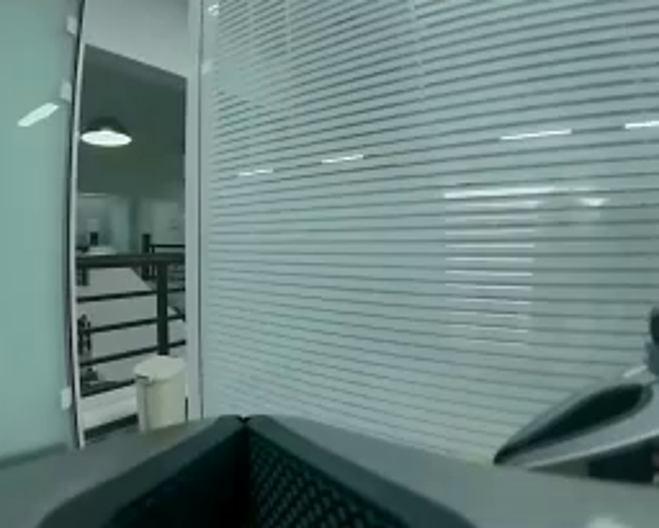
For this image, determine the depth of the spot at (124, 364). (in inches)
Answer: About 81.5 in.
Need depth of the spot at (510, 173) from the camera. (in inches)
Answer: About 25.3 in.
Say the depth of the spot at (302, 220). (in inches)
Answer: I'd say 33.0 in.
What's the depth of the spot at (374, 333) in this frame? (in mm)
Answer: I'd estimate 780 mm.
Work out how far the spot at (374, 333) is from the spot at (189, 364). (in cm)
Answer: Looks like 55.1 cm.
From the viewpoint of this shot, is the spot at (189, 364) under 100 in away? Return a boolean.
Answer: True
